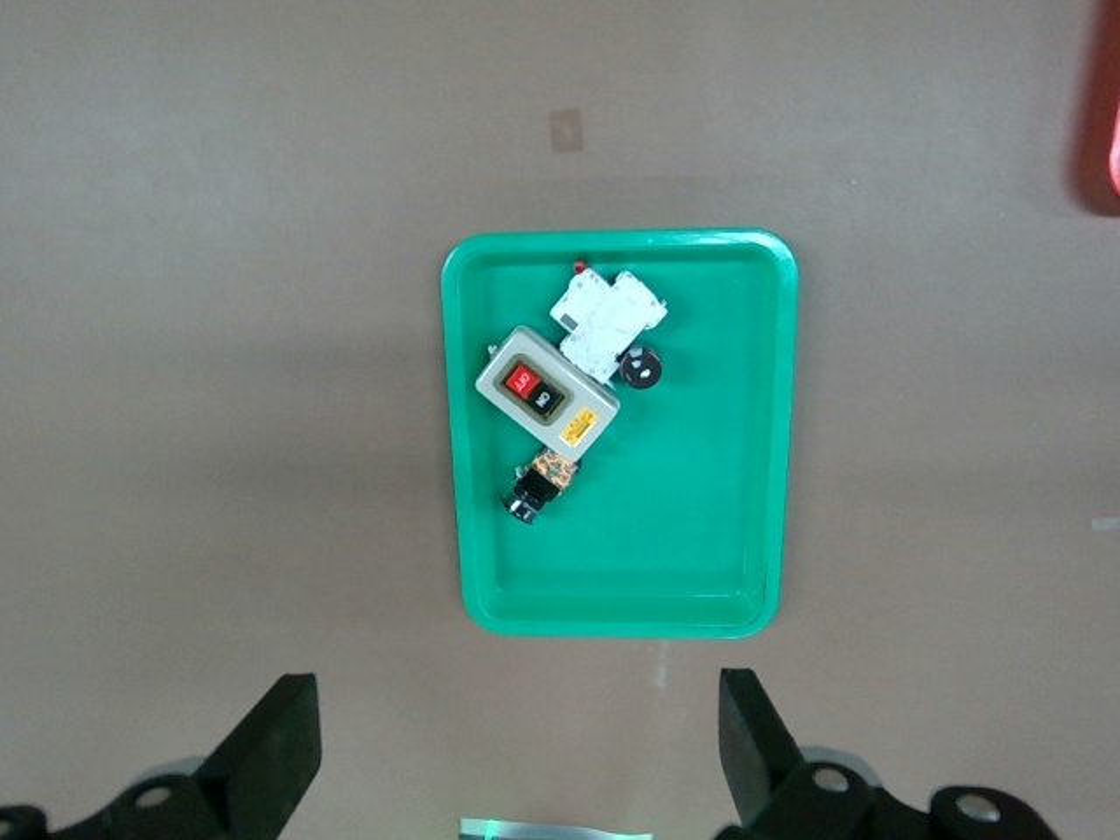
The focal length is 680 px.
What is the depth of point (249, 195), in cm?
52.8
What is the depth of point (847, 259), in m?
0.510
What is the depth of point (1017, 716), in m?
0.598
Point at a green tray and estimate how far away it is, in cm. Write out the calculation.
Position in the image: (735, 440)
Opposite edges: (620, 231), (620, 636)
Apparent size = 636 − 231 = 405 px
Physical size ≈ 33.2 cm
Depth = focal length × physical size ÷ apparent size = 680 × 33.2 ÷ 405 = 55.7 cm
